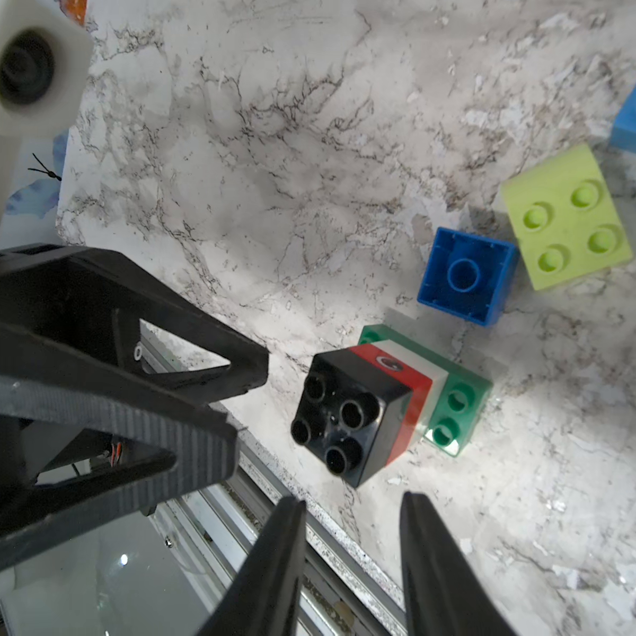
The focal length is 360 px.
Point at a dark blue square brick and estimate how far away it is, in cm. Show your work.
Position in the image: (473, 263)
Opposite edges: (427, 264), (509, 288)
Size in pixels = sqrt((509 - 427)^2 + (288 - 264)^2) = 85 px
Actual size ≈ 3.4 cm
Distance from the camera = focal length * actual size / size in pixels = 360 * 3.4 / 85 = 14.4 cm
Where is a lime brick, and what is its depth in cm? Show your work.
Position in the image: (564, 219)
Opposite edges: (542, 163), (584, 274)
Size in pixels = sqrt((584 - 542)^2 + (274 - 163)^2) = 119 px
Actual size ≈ 4.3 cm
Distance from the camera = focal length * actual size / size in pixels = 360 * 4.3 / 119 = 13.0 cm
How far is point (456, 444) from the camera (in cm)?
15.6
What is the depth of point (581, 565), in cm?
14.6
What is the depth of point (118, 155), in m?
0.36
